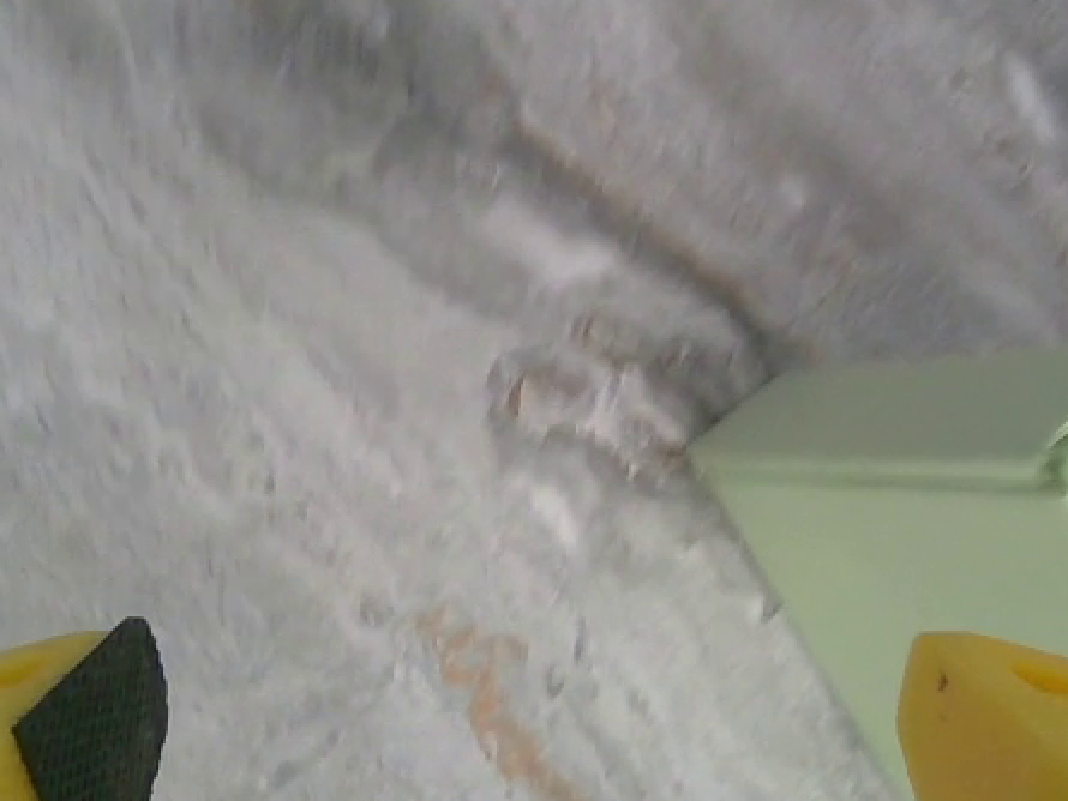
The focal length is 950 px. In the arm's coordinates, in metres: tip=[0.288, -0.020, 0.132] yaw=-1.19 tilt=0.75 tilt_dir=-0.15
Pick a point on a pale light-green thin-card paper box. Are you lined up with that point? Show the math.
Pale light-green thin-card paper box: at (1062, 502)
Spot straight below the gripper: (284, 590)
Offset right in the image ≈ 0.104 m
Offset up in the image ≈ 0.018 m
Image right, in the arm's axes = (cos(yaw), sin(yaw)) = (cos(-1.19), sin(-1.19)) = (0.372, -0.928)
Image up, in the arm's axes = (-sin(yaw), cos(yaw)) = (0.928, 0.372)
Move = offset right × image right + offset up × image up = 0.104 × (0.372, -0.928) + 0.018 × (0.928, 0.372) = (0.055, -0.090) m
New position = tip + move = (0.288, -0.020) + (0.055, -0.090) = (0.343, -0.110) m
Distance to move = √(0.055² + (-0.090)²) = 0.105 m
Lined up (within 0.02 m)? 0.105 ≥ 0.02, so no
